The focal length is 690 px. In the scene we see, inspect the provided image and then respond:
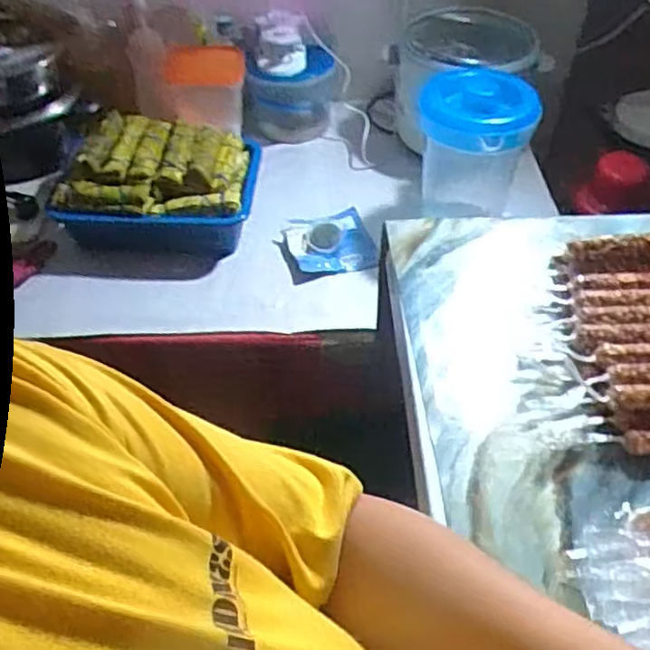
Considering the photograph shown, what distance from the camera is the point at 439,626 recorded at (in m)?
0.34

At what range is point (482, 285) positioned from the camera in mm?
746

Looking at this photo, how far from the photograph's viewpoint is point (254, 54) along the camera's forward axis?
1.17m

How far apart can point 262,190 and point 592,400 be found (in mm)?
735

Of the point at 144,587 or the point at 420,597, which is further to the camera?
the point at 420,597

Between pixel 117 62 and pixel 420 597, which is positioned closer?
pixel 420 597

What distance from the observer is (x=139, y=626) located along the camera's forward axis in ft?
0.74

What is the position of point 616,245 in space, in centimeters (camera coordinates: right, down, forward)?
(30.5, -8.3, 71.6)

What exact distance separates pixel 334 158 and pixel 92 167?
1.427 feet

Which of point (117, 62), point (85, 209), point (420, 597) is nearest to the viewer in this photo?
point (420, 597)

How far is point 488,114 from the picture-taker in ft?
3.18

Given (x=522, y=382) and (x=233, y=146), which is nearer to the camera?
(x=522, y=382)

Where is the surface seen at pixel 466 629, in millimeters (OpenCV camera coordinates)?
(67, 144, 325)

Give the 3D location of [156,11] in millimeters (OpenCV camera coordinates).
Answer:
(-287, -533, 1168)

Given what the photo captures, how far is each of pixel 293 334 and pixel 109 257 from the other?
1.069 feet

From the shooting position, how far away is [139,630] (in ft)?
0.74

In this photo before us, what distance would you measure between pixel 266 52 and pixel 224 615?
1.07 m

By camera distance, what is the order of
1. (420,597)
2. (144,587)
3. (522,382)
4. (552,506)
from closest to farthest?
(144,587) < (420,597) < (552,506) < (522,382)

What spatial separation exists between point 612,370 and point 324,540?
38.6 centimetres

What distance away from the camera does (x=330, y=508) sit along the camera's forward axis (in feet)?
1.23

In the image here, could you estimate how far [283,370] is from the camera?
38.15 inches

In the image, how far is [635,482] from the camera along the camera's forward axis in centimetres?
60.2

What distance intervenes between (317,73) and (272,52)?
83 millimetres
